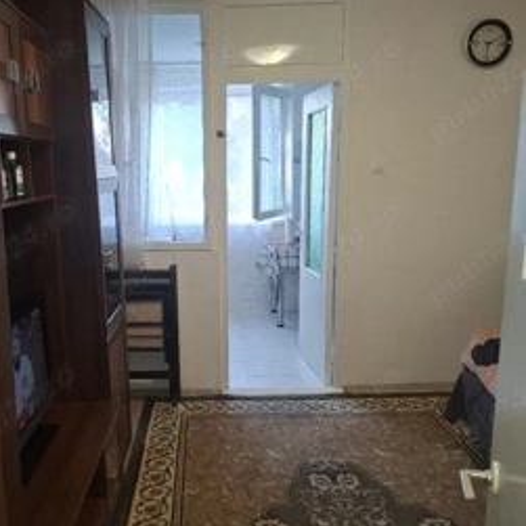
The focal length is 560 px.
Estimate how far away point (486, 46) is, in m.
3.317
